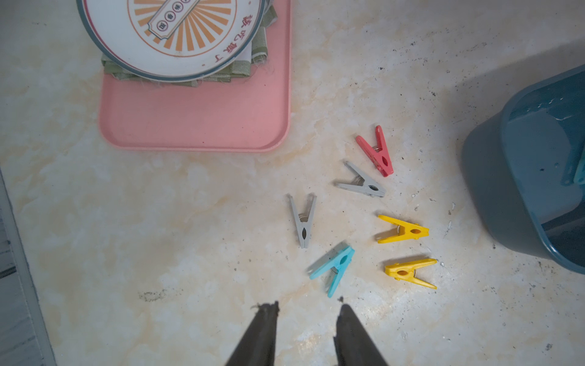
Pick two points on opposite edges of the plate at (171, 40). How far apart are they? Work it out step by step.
Real size ≈ 16.1 cm
Edges: (93, 40), (250, 40)
Size in pixels = 250 - 93 = 157 px
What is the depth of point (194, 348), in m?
0.222
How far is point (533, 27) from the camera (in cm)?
25.6
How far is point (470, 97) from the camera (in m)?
0.248
